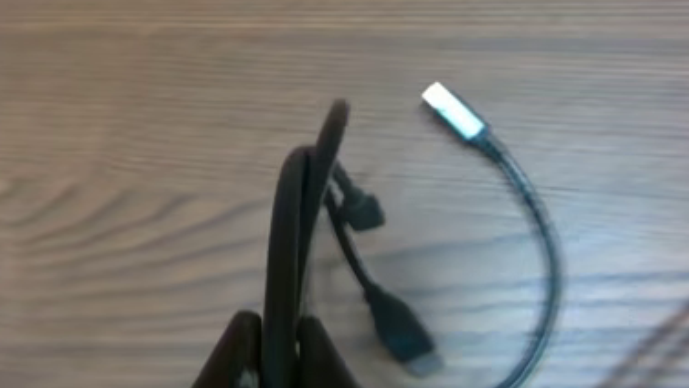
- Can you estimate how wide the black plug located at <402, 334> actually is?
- 0.019 m
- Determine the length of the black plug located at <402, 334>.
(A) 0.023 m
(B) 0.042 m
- B
